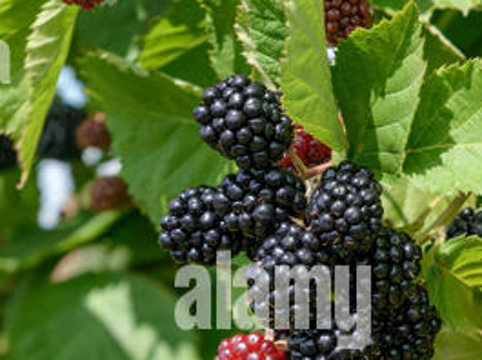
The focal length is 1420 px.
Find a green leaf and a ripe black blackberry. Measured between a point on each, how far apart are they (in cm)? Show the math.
Green leaf: at (310, 48), depth ≈ 31.5 cm
Ripe black blackberry: at (275, 282), depth ≈ 31.7 cm
Gap in the image plane ≈ 5.2 cm
Depth gap = 31.7 - 31.5 = 0.2 cm
Total distance = √(gap in the image plane² + depth gap²) = √(5.2² + 0.2²) = 5.2 cm
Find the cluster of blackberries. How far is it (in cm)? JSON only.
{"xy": [302, 277], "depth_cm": 31.5}
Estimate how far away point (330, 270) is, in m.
0.322
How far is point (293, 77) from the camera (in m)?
0.313
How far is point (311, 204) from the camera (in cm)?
32.3
